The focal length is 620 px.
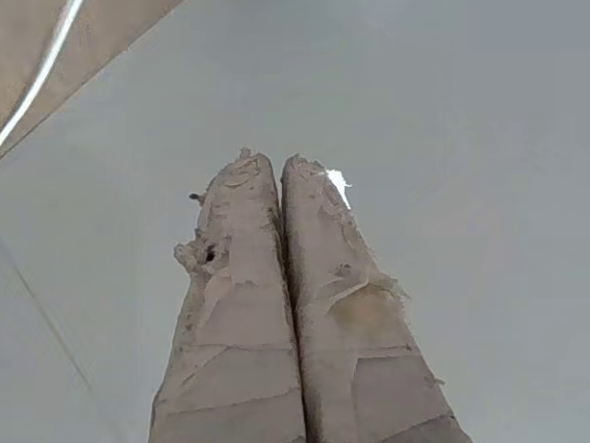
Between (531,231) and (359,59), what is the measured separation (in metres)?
0.195

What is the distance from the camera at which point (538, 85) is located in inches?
19.08

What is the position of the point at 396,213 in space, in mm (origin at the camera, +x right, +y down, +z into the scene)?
(73, -6, 480)

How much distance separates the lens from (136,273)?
51.2 cm

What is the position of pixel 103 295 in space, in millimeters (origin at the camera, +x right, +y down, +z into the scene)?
(-165, 63, 513)

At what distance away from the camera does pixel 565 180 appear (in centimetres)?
46.0

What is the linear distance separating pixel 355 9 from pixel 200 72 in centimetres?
14.7

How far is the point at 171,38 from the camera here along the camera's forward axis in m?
0.577

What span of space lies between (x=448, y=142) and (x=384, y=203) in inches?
2.65

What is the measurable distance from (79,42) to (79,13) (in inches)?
1.18

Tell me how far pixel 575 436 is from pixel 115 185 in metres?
0.400

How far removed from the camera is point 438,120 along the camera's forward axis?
0.494 metres

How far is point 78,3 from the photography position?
0.515m

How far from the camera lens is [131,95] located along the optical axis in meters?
0.567

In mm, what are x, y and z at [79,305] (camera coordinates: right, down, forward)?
(-187, 73, 514)

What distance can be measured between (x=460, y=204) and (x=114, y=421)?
0.314 meters

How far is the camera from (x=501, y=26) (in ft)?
1.660

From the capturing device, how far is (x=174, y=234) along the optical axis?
0.513 meters
